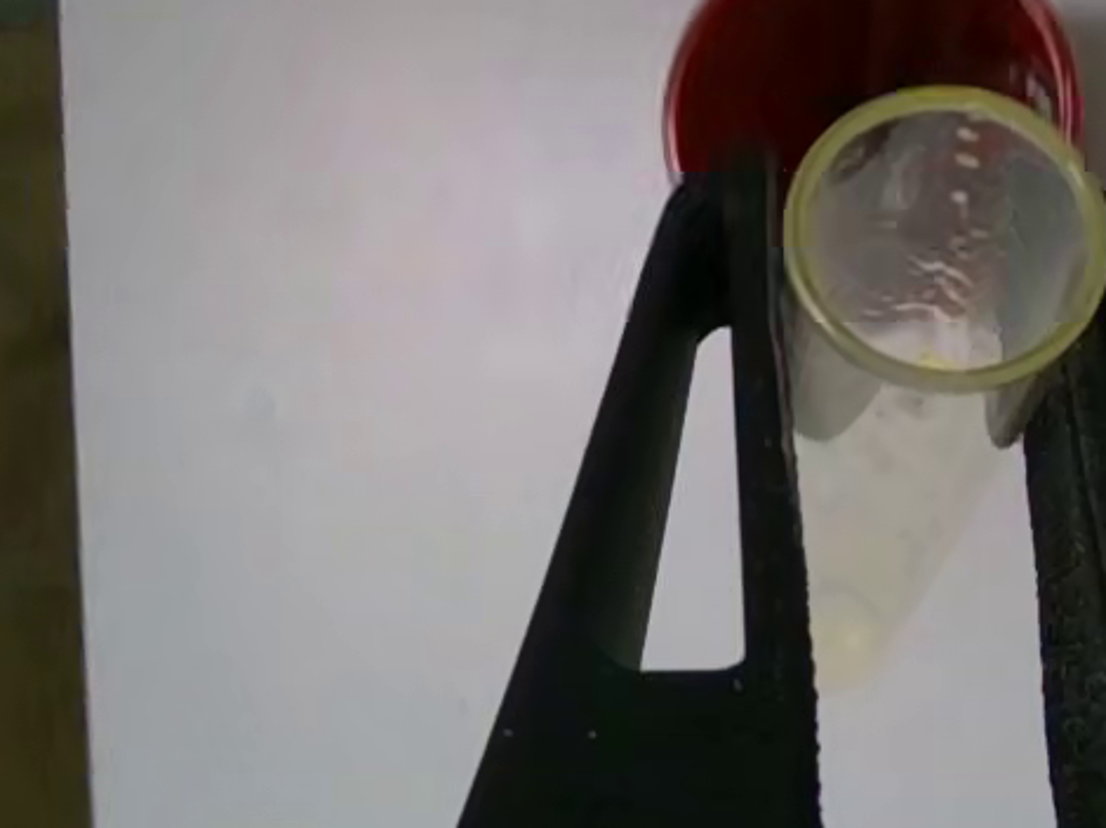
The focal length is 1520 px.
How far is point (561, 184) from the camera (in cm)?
41.3
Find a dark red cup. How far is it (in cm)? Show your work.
Location: (871, 3)
Endpoints: (674, 60), (1055, 14)
Apparent size = sqrt((1055 - 674)^2 + (60 - 14)^2) = 384 px
True size: about 7.6 cm
Distance = focal length * true size / apparent size = 1520 * 7.6 / 384 = 30.1 cm
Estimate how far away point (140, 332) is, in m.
0.447
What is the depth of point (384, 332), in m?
0.425
